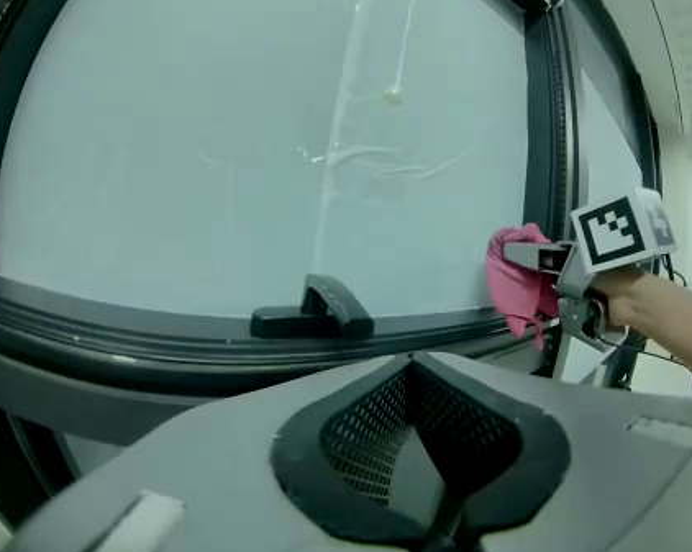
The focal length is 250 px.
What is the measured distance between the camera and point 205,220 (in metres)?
0.238

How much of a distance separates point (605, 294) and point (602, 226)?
7.1 cm

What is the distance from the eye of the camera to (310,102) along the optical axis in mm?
238

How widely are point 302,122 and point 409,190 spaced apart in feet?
0.517

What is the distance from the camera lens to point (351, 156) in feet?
0.877

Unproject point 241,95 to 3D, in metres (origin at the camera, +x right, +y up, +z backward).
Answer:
(-0.119, 0.181, -0.215)

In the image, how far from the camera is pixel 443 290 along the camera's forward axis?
35.4 centimetres

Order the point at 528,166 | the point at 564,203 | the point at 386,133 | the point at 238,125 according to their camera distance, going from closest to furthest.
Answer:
1. the point at 238,125
2. the point at 386,133
3. the point at 564,203
4. the point at 528,166

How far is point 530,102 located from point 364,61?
371 millimetres

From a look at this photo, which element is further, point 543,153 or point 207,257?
point 543,153

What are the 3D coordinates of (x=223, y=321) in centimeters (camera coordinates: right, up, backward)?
(-12.4, -4.9, -25.2)

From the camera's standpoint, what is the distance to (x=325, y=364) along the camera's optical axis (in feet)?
0.755

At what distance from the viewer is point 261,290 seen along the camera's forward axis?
27.2 cm

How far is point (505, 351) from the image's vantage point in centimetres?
32.7

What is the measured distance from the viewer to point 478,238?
0.356 metres

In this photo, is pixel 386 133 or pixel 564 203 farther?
pixel 564 203

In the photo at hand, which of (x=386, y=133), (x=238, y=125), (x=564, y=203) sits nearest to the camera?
(x=238, y=125)

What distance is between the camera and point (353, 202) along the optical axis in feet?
0.922

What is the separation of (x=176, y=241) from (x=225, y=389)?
145mm

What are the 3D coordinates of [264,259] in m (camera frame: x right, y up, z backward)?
(-0.086, 0.016, -0.266)

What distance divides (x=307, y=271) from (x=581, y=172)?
510 millimetres

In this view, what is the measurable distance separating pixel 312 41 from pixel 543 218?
0.464 m

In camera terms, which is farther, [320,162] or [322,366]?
[320,162]
